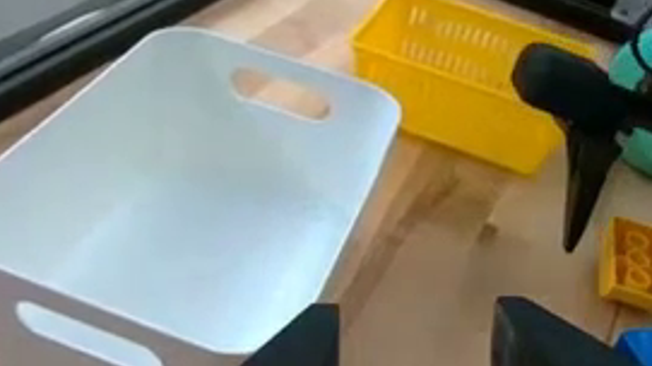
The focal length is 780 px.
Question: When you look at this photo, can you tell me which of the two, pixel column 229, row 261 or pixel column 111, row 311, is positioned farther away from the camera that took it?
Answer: Pixel column 229, row 261.

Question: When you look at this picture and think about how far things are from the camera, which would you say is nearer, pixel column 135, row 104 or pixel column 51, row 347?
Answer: Pixel column 51, row 347.

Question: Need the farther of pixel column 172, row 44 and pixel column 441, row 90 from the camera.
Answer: Pixel column 441, row 90.

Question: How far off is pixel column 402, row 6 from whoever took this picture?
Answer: About 58.0 cm.

